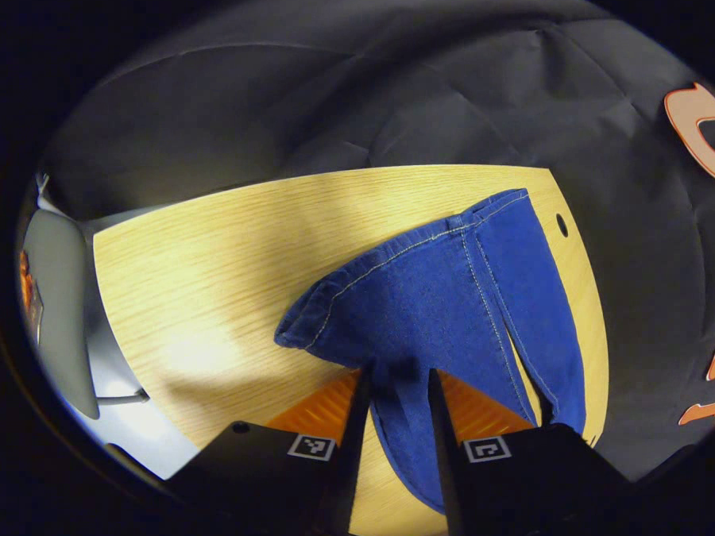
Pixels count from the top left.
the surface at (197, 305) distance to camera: 5 inches
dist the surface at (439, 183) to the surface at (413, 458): 11 inches
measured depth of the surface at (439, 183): 9 inches
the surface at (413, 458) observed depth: 5 inches
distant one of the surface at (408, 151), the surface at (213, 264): the surface at (408, 151)
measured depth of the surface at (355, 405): 4 inches
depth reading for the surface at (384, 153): 26 inches
